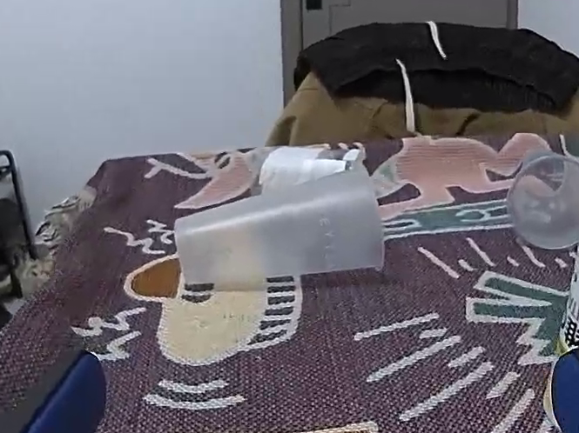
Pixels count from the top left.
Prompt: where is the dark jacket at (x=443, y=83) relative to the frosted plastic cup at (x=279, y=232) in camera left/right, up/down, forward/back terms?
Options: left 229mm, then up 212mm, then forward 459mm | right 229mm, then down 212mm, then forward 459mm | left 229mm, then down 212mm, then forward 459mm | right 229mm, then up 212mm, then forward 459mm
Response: right 229mm, then up 212mm, then forward 459mm

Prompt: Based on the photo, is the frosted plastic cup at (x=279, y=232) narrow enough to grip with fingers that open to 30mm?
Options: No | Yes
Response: No

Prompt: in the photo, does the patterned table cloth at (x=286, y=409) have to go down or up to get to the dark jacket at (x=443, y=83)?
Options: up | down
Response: up

